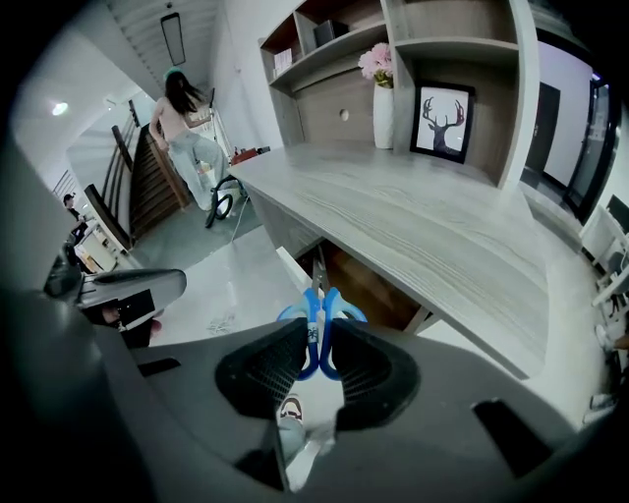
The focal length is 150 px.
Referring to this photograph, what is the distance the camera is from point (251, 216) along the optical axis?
1147 mm

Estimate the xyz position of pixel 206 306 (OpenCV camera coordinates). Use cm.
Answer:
(-61.6, 32.0, 66.7)

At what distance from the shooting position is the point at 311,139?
0.692m

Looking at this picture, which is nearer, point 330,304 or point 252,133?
point 330,304

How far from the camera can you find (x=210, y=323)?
59.6 centimetres

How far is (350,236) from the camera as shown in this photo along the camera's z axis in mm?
140

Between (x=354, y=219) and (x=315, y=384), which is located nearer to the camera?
(x=354, y=219)

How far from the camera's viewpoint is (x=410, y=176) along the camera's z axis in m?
0.221

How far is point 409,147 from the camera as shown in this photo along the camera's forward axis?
337 millimetres

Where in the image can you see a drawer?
(364,290)

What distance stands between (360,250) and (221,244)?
1.135 m

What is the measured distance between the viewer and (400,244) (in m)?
0.122

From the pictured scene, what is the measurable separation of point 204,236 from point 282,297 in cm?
98.1

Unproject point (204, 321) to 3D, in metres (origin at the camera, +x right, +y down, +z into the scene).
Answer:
(-0.590, 0.383, 0.605)

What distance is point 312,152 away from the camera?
456mm

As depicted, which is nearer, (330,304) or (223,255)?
(330,304)

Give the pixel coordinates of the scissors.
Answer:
(316, 329)

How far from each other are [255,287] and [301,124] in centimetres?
91.4

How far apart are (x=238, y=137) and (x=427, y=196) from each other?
2.890 m
